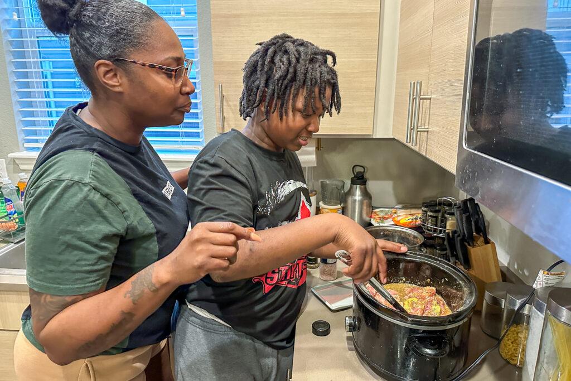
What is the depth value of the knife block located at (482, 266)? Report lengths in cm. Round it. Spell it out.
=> one hundred seventeen centimetres
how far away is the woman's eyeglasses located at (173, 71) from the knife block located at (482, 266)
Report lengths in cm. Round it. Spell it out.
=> eighty-nine centimetres
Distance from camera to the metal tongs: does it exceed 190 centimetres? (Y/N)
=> N
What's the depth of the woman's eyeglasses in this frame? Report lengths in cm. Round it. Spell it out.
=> ninety-two centimetres
